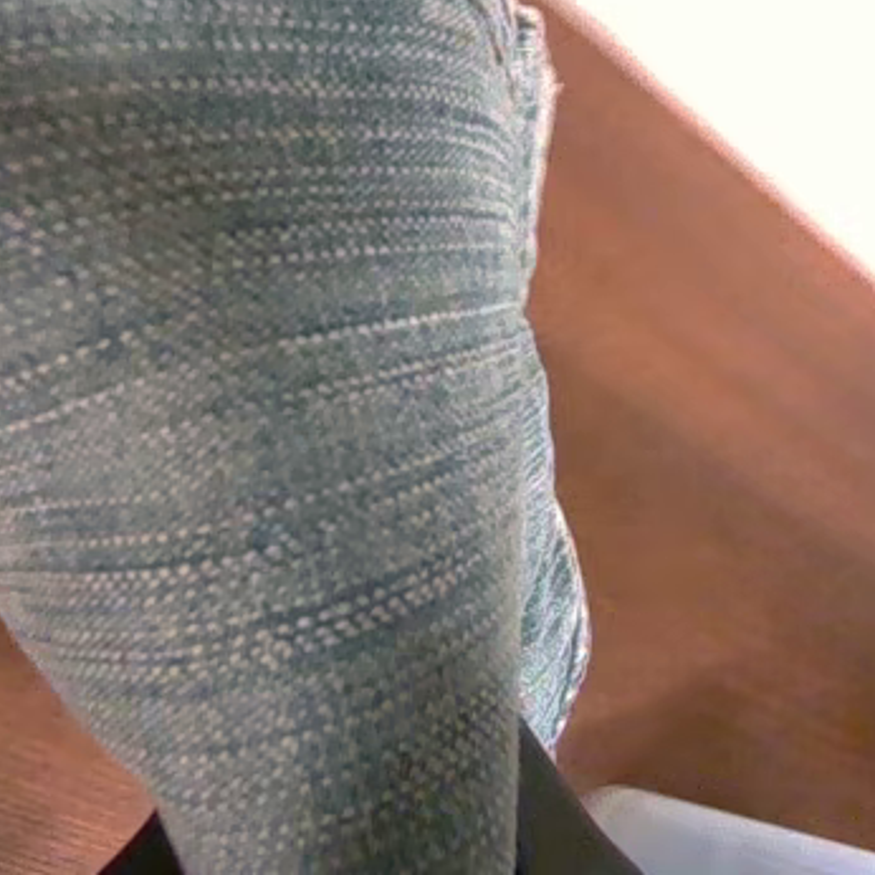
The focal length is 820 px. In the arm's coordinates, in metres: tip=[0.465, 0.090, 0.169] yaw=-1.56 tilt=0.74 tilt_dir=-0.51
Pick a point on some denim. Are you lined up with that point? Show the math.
Denim: at (84, 221)
Going straight down, the gripper lands at: (134, 617)
Error right in the picture ≈ -0.037 m
Error up in the picture ≈ 0.042 m
Picture right, in the arm's axes = (cos(yaw), sin(yaw)) = (cos(-1.56), sin(-1.56)) = (0.011, -1.000)
Picture up, in the arm's axes = (-sin(yaw), cos(yaw)) = (1.000, 0.011)
Move = error right · picture right + error up · picture up = -0.037 · (0.011, -1.000) + 0.042 · (1.000, 0.011) = (0.042, 0.037) m
Target = tip + move = (0.465, 0.090) + (0.042, 0.037) = (0.507, 0.127) m
Distance to move = √(0.042² + 0.037²) = 0.056 m
Lined up (within 0.02 m)? 0.056 ≥ 0.02, so no
